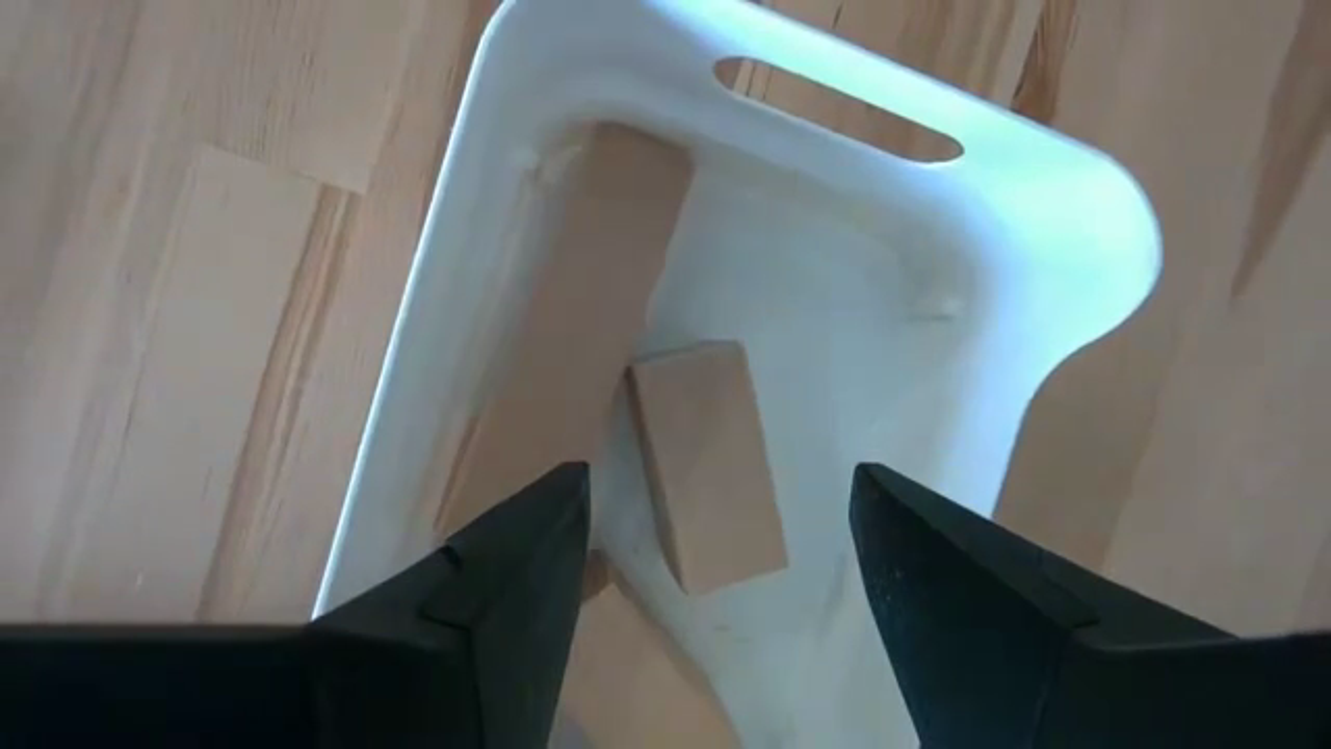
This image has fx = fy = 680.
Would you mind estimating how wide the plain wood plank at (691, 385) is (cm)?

3.2

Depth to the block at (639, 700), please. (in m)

0.176

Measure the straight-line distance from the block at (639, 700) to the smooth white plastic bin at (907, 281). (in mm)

147

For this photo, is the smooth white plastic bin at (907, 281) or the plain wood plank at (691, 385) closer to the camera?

plain wood plank

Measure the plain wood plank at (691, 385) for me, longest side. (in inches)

2.5

